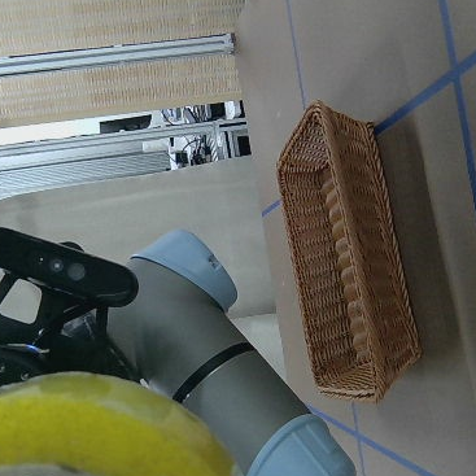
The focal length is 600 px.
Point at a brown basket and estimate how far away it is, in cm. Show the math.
Location: (357, 274)
Opposite edges: (312, 104), (374, 399)
Apparent size = √((374 − 312)² + (399 − 104)²) = 301 px
Physical size ≈ 32.9 cm
Distance = focal length × physical size ÷ apparent size = 600 × 32.9 ÷ 301 = 65.6 cm
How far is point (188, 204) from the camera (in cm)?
188.1
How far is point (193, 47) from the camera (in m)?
1.301
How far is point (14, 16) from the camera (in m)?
1.693
